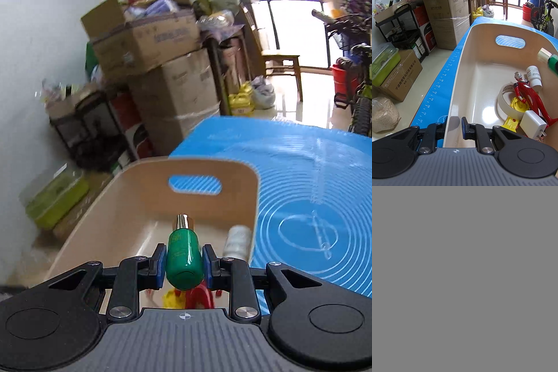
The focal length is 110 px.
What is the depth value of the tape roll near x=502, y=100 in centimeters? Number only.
19.6
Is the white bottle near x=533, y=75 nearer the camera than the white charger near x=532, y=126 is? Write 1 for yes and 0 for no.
0
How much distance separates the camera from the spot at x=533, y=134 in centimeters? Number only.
13.9
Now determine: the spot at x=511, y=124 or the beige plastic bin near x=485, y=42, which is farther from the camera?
beige plastic bin near x=485, y=42
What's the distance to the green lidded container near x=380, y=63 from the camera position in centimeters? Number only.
55.6
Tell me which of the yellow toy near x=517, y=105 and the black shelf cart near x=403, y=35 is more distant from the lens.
black shelf cart
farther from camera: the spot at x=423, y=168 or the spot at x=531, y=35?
spot at x=531, y=35
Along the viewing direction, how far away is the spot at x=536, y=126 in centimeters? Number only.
13.5
